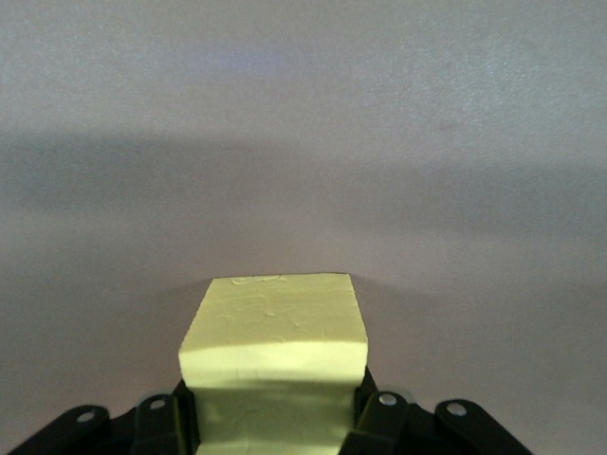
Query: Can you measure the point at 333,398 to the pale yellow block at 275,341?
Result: 29 millimeters
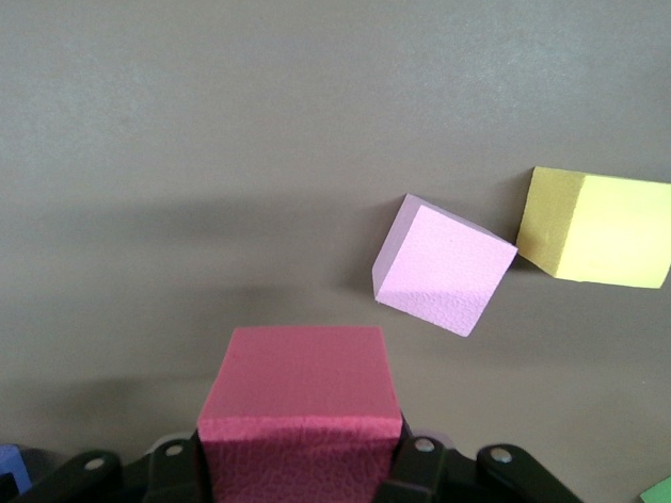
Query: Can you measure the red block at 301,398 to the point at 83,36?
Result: 277 millimeters
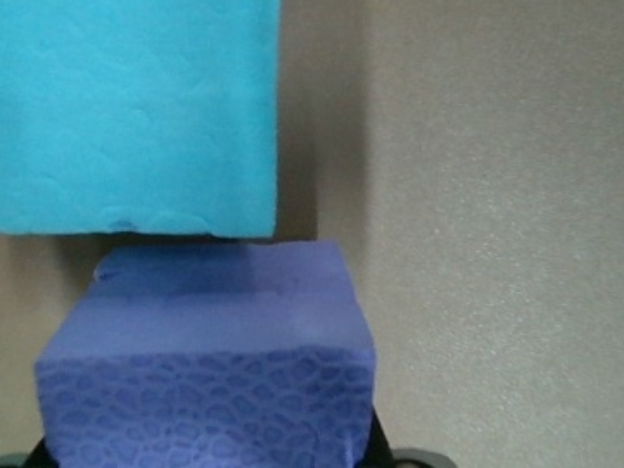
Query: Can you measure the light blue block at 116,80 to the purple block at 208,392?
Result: 59 millimeters
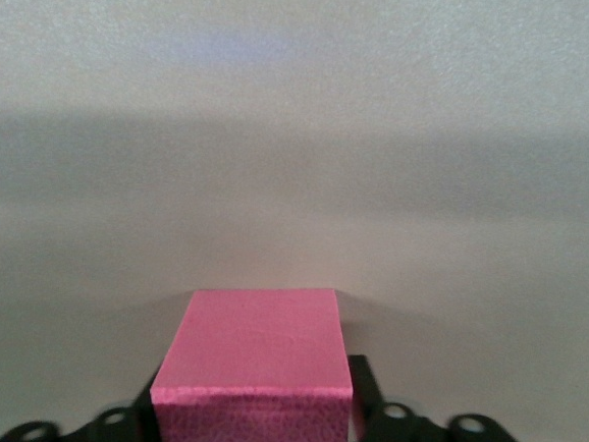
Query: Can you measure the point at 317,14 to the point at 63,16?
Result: 87 millimeters
